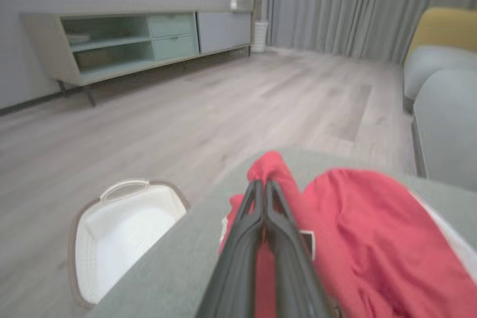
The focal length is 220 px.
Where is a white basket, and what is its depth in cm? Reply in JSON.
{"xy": [121, 229], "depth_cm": 53.9}
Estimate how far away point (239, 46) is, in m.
2.372
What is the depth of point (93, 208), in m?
0.510
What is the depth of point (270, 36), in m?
3.369
